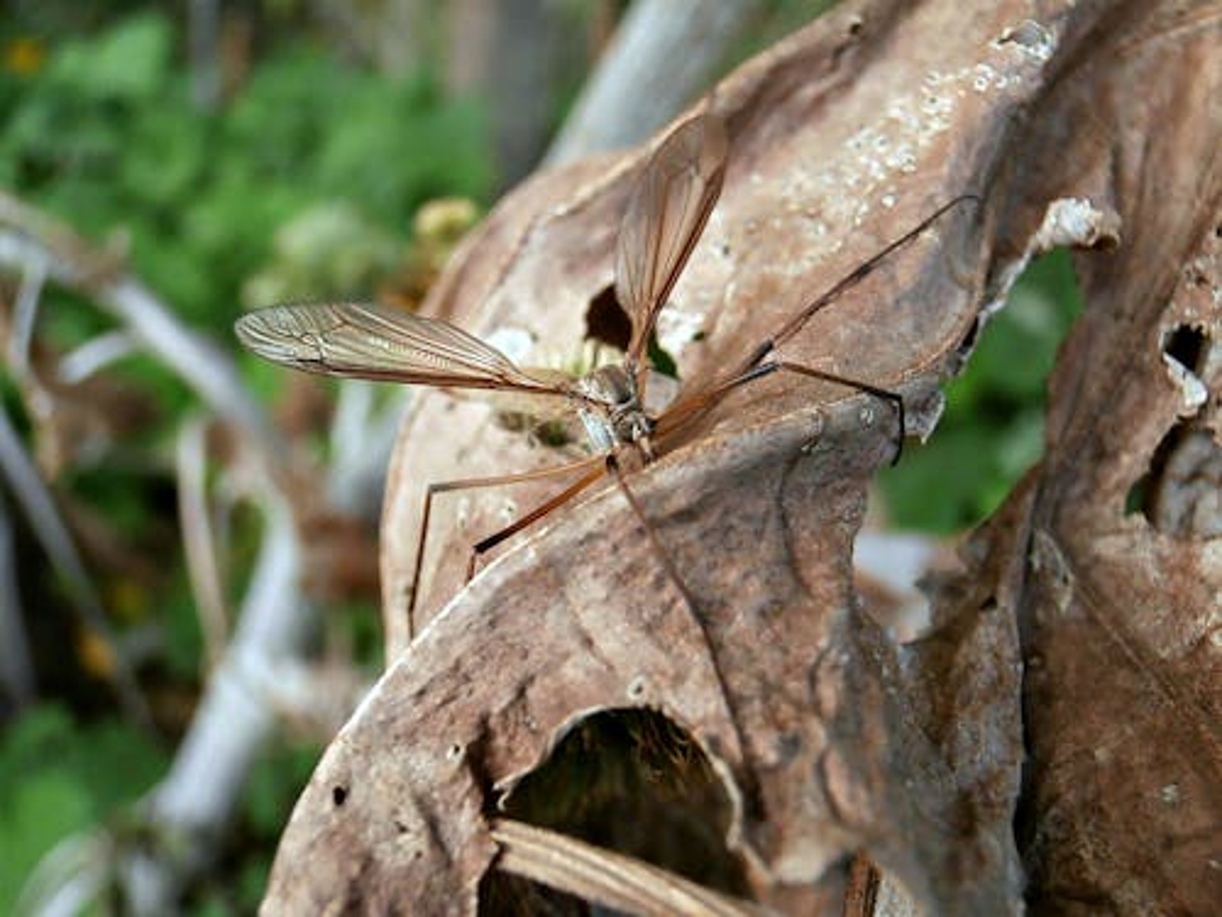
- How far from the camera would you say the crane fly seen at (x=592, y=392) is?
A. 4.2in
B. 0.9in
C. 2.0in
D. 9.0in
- A
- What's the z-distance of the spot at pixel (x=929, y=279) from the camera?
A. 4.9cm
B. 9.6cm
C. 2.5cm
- B
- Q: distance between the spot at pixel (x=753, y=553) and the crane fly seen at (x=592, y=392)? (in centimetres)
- 2.1cm.
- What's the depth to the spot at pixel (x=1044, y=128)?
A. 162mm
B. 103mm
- B
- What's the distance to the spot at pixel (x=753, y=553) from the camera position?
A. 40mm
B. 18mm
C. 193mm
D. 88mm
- D
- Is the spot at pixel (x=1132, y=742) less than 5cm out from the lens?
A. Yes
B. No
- B
